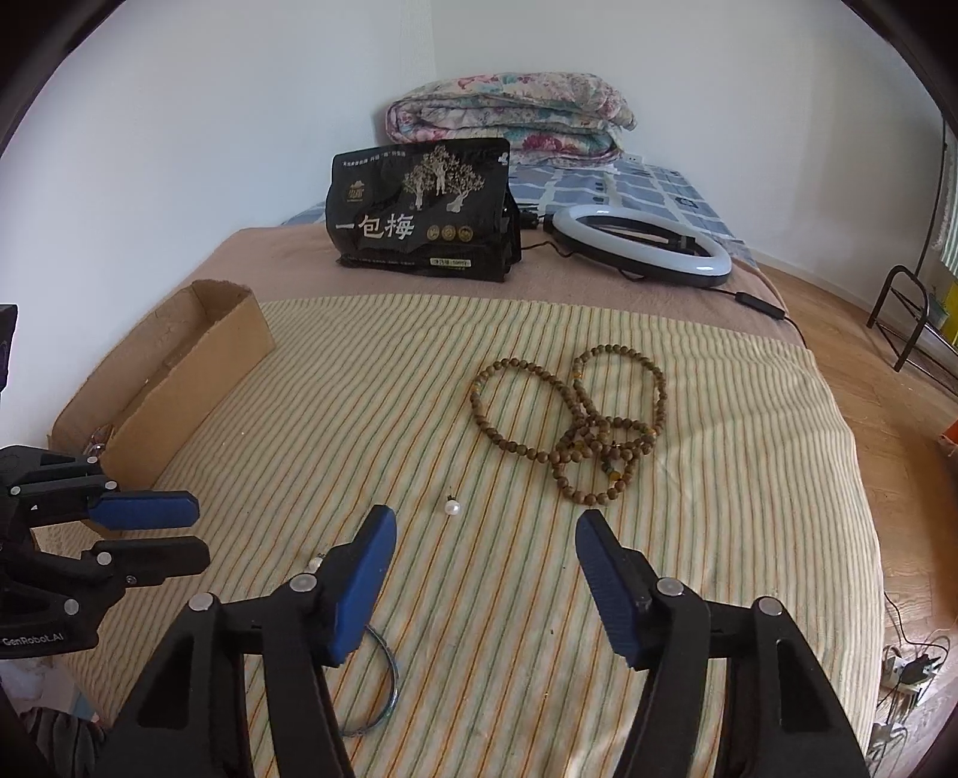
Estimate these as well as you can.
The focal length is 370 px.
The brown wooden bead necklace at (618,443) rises 1.8 centimeters from the bed.
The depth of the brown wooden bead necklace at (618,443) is 21.1 centimeters.
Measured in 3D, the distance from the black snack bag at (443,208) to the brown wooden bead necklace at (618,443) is 29.2 centimeters.
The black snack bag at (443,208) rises 13.2 centimeters from the bed.
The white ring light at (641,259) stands 3.1 centimeters high.
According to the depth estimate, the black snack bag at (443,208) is 34.0 centimeters from the camera.
